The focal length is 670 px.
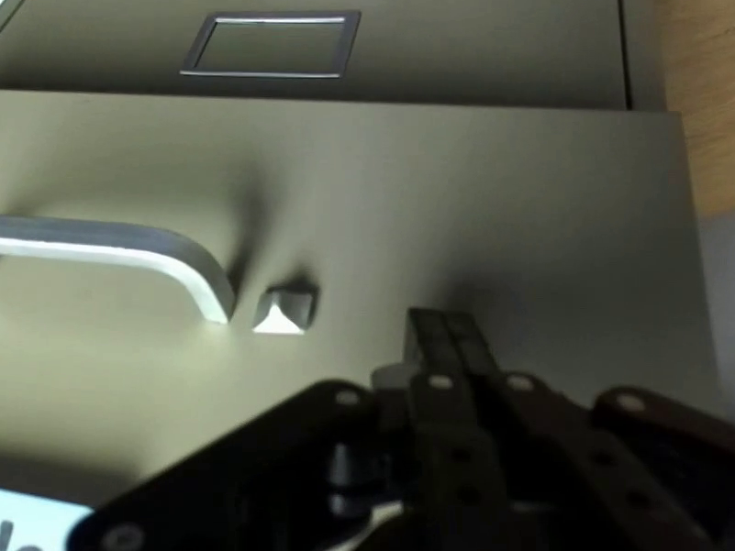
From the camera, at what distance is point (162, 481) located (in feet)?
0.309

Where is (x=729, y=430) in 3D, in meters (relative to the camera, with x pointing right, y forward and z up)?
(0.060, 0.118, -0.026)

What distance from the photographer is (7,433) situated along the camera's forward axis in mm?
230

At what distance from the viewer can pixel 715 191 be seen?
102.5 centimetres

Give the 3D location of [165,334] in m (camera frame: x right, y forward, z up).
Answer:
(-0.077, 0.250, -0.022)

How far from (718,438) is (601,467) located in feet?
0.095

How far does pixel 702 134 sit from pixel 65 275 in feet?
2.901

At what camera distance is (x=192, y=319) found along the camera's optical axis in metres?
0.253

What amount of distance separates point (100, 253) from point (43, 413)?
65 mm

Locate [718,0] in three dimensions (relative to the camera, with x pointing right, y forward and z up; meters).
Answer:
(0.369, 0.763, 0.291)

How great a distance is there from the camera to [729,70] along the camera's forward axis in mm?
840

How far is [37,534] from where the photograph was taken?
0.603 ft

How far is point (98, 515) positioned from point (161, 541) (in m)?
0.010

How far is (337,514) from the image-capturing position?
0.122 meters

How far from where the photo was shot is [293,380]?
0.233 m

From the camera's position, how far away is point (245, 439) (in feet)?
0.345
